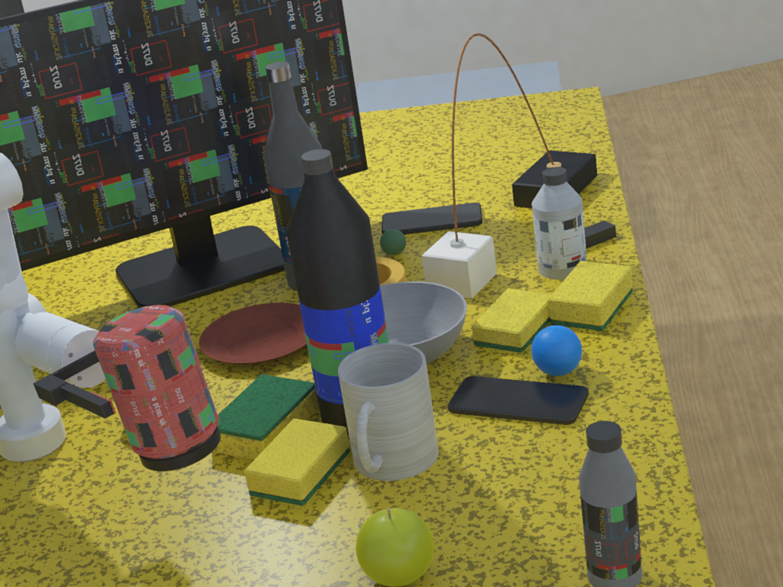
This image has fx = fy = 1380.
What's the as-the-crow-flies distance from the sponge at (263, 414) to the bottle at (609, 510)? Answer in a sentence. A straight line from the sponge at (263, 414) to the bottle at (609, 510) would be 0.46 metres long.
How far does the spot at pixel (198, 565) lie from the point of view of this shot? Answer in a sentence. The range from the camera to the spot at pixel (198, 565) is 1.33 metres.
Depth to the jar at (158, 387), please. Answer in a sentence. The jar at (158, 387) appears at a camera distance of 1.26 metres.
